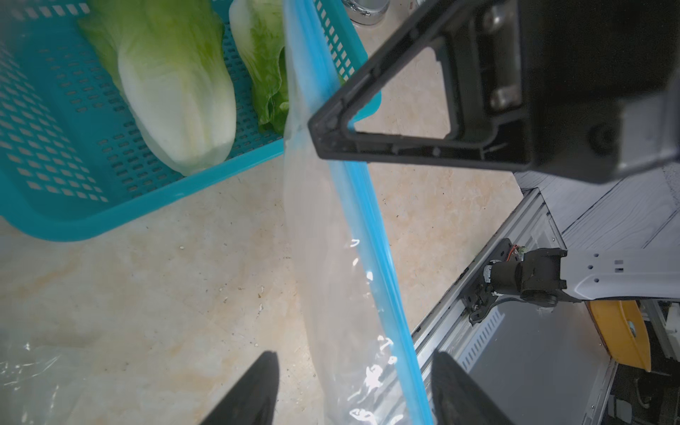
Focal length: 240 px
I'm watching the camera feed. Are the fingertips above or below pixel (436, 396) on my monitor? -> In the 2D image, the fingertips are above pixel (436, 396).
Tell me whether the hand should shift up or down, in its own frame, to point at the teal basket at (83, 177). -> Move the gripper up.
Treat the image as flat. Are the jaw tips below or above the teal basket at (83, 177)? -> The jaw tips appear below the teal basket at (83, 177) in the image.
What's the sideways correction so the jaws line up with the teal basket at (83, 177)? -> It's 25.2 cm left.
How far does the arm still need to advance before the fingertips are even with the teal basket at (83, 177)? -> I'd say 15.9 cm.
